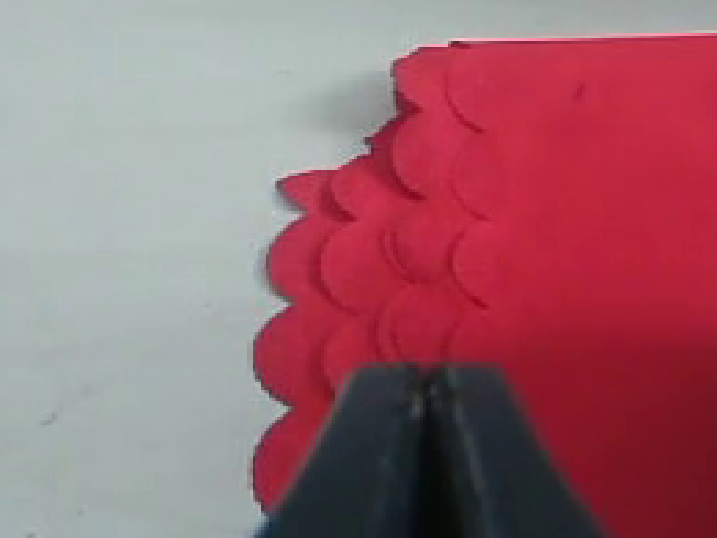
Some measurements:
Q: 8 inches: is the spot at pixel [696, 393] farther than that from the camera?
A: yes
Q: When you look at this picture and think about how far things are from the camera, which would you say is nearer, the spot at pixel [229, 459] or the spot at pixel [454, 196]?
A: The spot at pixel [229, 459] sits closer.
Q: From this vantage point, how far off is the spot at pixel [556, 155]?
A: The spot at pixel [556, 155] sits about 16.1 inches away.
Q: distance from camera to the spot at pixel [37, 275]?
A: About 15.6 inches.
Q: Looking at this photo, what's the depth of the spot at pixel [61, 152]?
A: The depth is 17.3 inches.
